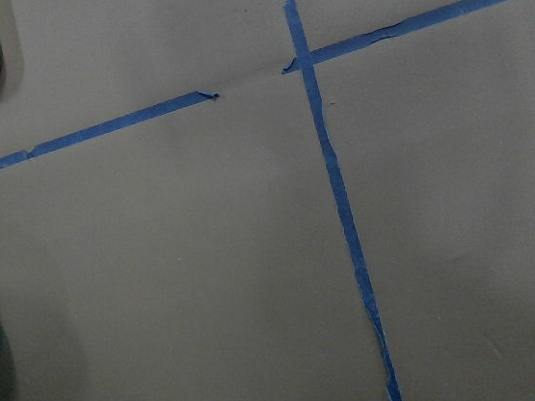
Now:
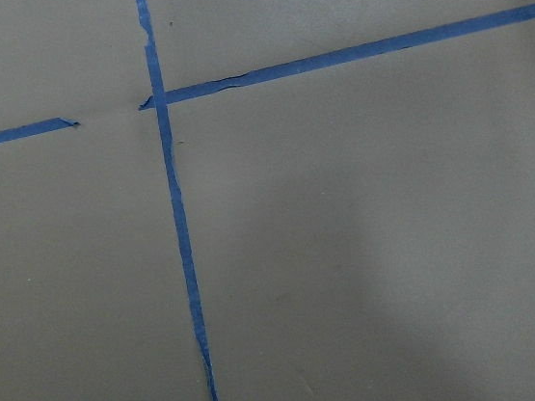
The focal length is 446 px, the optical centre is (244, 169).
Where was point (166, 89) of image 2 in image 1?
[311, 48]
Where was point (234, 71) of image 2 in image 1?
[388, 20]
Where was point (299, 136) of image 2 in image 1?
[468, 83]
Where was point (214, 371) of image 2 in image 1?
[387, 339]
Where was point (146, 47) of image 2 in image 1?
[285, 7]
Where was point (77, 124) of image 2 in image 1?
[217, 96]
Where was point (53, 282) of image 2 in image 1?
[205, 260]
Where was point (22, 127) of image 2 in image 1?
[159, 105]
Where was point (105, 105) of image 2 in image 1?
[245, 73]
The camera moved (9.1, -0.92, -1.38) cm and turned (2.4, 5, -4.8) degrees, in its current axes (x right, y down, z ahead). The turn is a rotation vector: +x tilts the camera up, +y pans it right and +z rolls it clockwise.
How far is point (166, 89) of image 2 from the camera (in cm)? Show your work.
Match in image 1: (311, 48)
Lens distortion: small
Without the rotation = (311, 48) rotated by (-2.4, -5, 4.8) degrees = (280, 73)
Shift in x = 280 - 166 = 114 px
Pixels from centre = 280 - 244 = 36 px
Depth = (focal length * move right - pixels from centre * move ahead) / shift = (446 * 9.1 - 36 * (-1.38)) / 114 = (4058.6 - (-49.68)) / 114 = 4108.28 / 114 = 36.0 cm
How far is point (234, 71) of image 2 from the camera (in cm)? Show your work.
Match in image 1: (388, 20)
Lens distortion: small
Without the rotation = (388, 20) rotated by (-2.4, -5, 4.8) degrees = (355, 54)
Shift in x = 355 - 234 = 121 px
Pixels from centre = 355 - 244 = 111 px
Depth = (focal length * move right - pixels from centre * move ahead) / shift = (446 * 9.1 - 111 * (-1.38)) / 121 = (4058.6 - (-153.18)) / 121 = 4211.78 / 121 = 34.8 cm
